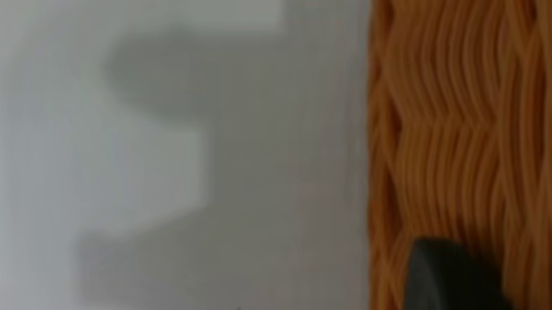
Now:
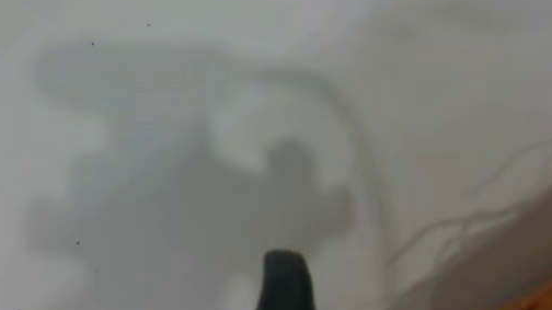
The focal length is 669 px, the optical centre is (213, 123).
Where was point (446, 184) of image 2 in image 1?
out of view
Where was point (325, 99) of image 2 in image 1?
out of view
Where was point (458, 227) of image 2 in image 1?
out of view
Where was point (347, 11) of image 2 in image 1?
out of view
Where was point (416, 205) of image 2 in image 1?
out of view
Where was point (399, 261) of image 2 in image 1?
out of view
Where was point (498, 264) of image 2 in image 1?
out of view
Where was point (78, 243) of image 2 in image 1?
out of view
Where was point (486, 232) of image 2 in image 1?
out of view
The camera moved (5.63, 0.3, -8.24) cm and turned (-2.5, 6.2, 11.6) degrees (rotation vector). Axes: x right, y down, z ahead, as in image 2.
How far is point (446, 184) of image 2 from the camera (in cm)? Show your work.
In image 1: out of view, so can't triangulate
Depth by eye ≈ 35.9 cm
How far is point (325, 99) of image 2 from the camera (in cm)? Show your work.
In image 1: out of view, so can't triangulate
Depth by eye ≈ 35.7 cm
